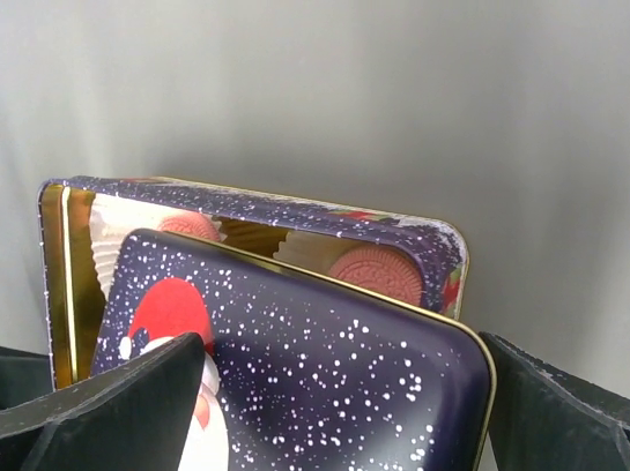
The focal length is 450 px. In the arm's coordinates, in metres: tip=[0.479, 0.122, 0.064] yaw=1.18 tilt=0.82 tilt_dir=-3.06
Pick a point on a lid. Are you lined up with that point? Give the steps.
Lid: at (326, 393)
Where the gripper would land, going straight down: (346, 338)
Offset right in the picture: about 0.010 m, ignoring height (the point only appears left of the landing spot because of the viewpoint)
Offset up in the picture: about -0.005 m
Picture right, in the arm's axes = (cos(yaw), sin(yaw)) = (cos(1.18), sin(1.18)) = (0.381, 0.925)
Picture up, in the arm's axes = (-sin(yaw), cos(yaw)) = (-0.925, 0.381)
Move = offset right * picture right + offset up * picture up = 0.010 * (0.381, 0.925) + (-0.005) * (-0.925, 0.381) = (0.008, 0.007) m
New position = tip + move = (0.479, 0.122) + (0.008, 0.007) = (0.487, 0.129) m
Distance to move = sqrt(0.008^2 + 0.007^2) = 0.011 m
Lined up (within 0.02 m)? 0.011 < 0.02, so yes
